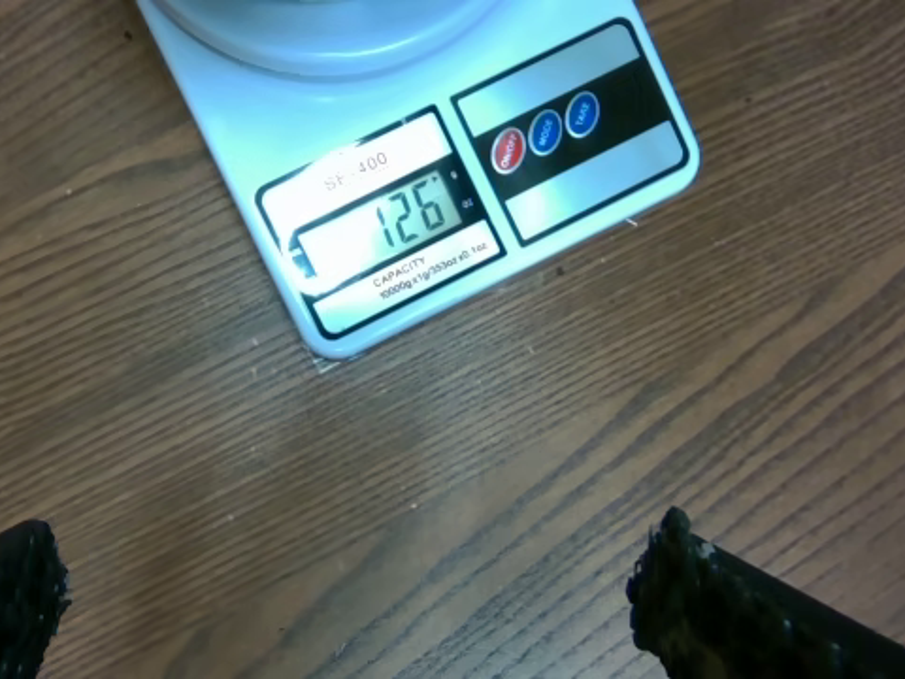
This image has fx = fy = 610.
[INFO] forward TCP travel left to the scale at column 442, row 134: 6 in
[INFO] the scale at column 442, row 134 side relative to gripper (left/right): Right
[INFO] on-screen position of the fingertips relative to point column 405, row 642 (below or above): Above
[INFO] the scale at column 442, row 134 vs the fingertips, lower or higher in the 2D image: Higher
